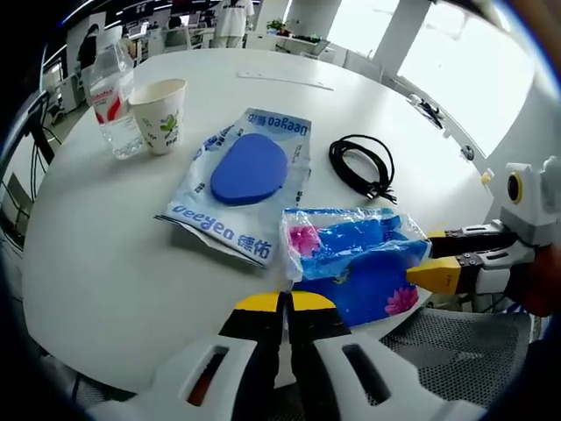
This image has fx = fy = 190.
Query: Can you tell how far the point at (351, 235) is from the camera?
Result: about 14.9cm
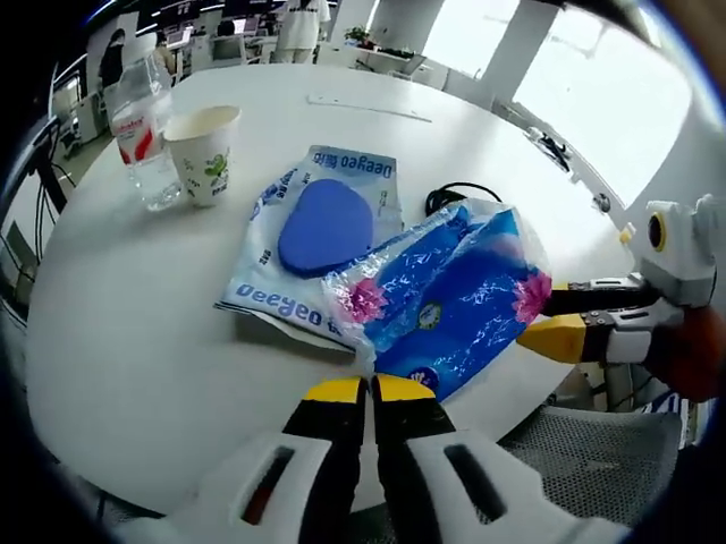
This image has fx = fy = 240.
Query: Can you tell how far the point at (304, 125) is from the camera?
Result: about 31.6cm
